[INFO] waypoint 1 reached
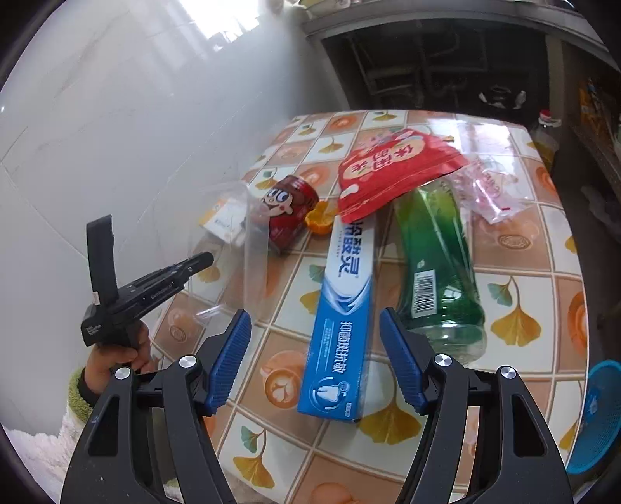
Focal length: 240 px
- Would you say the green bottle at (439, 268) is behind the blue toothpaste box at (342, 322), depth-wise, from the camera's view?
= No
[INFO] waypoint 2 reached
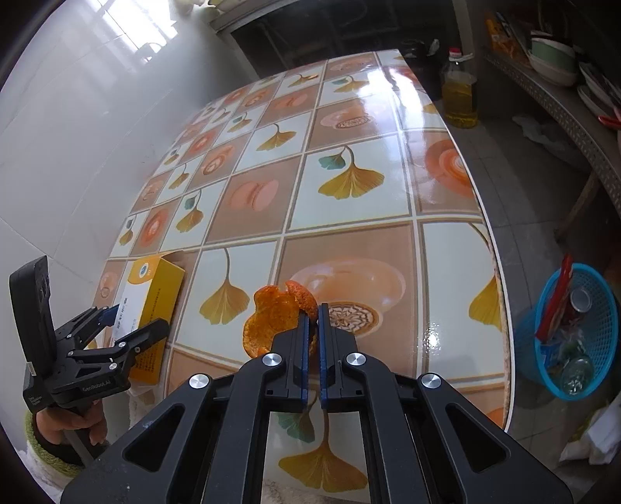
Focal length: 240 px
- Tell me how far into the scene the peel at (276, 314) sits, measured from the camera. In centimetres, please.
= 11.8
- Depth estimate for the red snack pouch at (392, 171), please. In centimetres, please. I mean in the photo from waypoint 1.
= 22.2
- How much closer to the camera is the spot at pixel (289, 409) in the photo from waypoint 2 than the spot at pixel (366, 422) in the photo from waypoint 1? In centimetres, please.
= 10.3
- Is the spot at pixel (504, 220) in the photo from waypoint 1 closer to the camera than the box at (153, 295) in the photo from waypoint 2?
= No
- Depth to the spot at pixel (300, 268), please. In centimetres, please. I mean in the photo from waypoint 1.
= 30.0
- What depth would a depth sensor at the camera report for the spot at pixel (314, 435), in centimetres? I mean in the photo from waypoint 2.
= 10.6
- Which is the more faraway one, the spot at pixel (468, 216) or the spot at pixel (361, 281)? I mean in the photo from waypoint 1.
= spot at pixel (468, 216)
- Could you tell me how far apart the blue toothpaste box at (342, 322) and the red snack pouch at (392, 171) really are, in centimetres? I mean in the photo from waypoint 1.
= 15.4
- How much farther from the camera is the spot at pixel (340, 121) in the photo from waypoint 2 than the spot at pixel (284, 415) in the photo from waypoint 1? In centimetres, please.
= 3.7
